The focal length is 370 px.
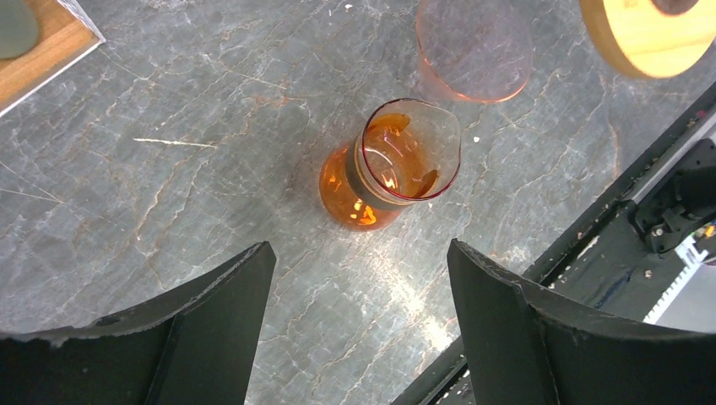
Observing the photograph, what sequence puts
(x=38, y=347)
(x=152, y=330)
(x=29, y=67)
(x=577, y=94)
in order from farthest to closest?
(x=577, y=94) > (x=29, y=67) > (x=152, y=330) > (x=38, y=347)

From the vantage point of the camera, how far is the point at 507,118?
431 millimetres

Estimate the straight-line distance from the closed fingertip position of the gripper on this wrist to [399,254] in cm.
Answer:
22.4

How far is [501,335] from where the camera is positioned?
3.66 inches

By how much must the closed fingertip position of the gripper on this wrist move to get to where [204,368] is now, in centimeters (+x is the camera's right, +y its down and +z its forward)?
(-3.6, 2.0, -6.4)

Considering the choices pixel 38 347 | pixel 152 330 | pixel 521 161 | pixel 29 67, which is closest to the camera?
pixel 38 347

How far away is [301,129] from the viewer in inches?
14.18

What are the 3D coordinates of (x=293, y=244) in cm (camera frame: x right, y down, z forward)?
(-6.6, 3.8, 34.1)

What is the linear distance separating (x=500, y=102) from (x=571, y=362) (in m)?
0.417

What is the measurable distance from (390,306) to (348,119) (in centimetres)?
19.3

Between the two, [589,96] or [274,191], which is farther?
[589,96]

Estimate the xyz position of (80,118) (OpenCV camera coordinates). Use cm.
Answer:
(-24.2, -7.3, 30.9)

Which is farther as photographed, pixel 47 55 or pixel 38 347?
pixel 47 55

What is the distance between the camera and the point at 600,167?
1.504 ft

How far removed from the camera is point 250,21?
1.191 ft

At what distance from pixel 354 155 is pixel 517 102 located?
27.6 cm

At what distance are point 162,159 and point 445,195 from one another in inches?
10.90

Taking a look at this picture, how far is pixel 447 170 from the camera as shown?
10.42 inches

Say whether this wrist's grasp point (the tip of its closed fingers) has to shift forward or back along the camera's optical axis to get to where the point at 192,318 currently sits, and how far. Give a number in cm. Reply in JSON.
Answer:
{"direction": "back", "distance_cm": 7.0}

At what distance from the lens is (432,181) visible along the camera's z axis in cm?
27.7

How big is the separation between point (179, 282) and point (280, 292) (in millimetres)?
86

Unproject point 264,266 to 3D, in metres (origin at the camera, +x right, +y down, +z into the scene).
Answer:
(-0.037, 0.024, 0.137)

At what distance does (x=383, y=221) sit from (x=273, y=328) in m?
0.138

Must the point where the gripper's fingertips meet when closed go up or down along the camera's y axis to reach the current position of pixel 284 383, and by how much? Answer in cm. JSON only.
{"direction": "down", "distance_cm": 14.1}

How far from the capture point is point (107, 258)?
11.74 inches

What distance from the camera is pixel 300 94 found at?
365 millimetres

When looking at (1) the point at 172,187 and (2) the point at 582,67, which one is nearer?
(1) the point at 172,187
